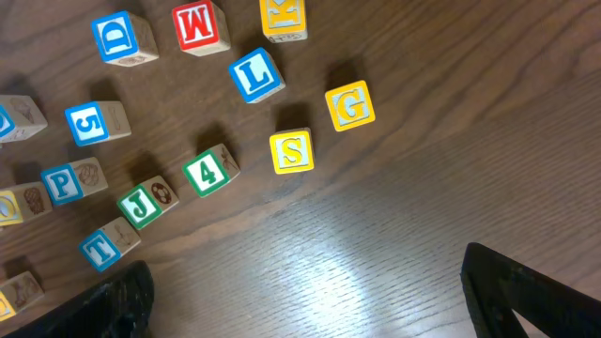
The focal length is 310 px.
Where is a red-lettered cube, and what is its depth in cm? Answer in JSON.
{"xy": [199, 18], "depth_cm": 21.4}
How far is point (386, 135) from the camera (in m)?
0.25
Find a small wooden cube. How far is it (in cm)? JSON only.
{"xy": [23, 122], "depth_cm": 25.1}
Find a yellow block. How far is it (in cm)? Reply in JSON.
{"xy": [293, 26], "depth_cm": 21.1}
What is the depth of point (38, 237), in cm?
29.8
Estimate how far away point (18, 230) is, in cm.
29.8
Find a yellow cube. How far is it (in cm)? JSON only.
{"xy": [349, 99], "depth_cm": 21.8}
